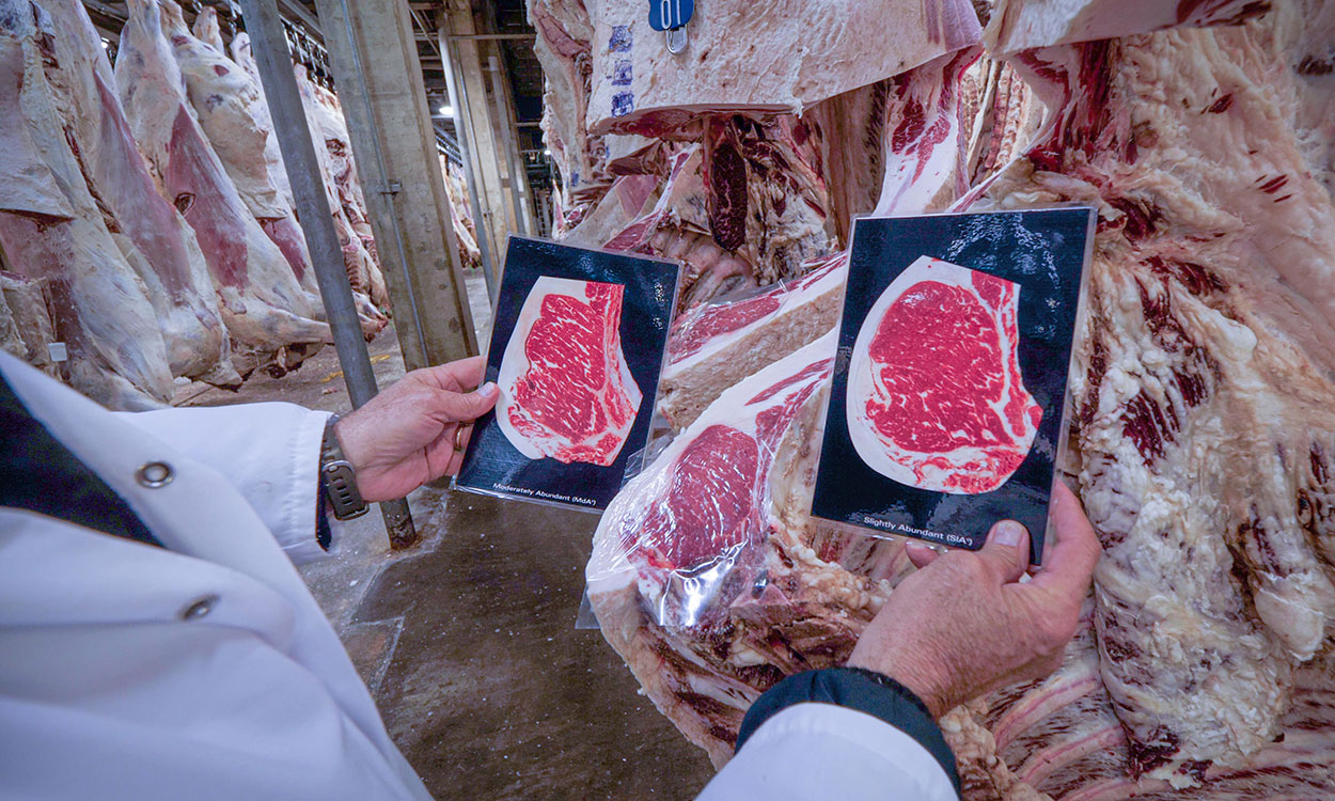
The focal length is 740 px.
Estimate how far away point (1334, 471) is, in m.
0.41
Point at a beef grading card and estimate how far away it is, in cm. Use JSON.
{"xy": [954, 372], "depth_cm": 43.9}
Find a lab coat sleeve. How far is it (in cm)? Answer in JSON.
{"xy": [255, 459], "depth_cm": 52.5}
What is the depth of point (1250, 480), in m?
0.44
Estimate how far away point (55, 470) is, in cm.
31.1
